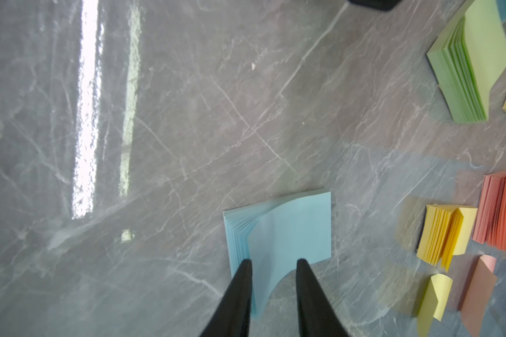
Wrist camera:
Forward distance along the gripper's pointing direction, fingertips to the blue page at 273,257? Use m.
0.026 m or so.
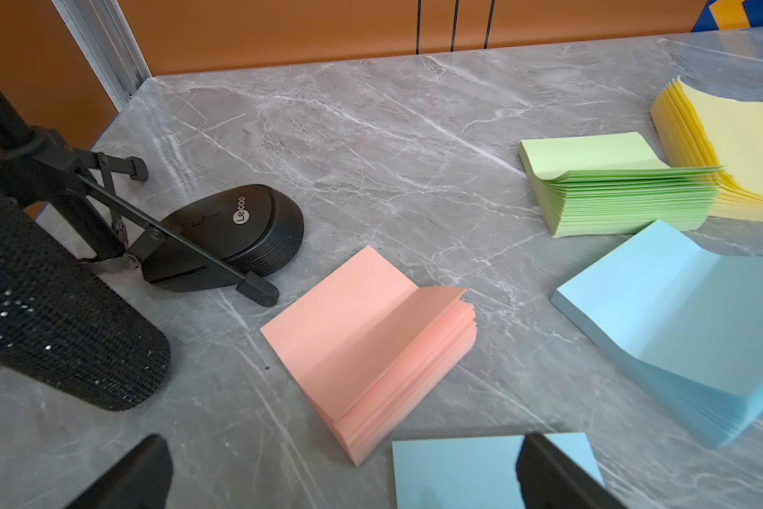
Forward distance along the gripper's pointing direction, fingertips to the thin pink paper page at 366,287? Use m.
0.102 m or so.
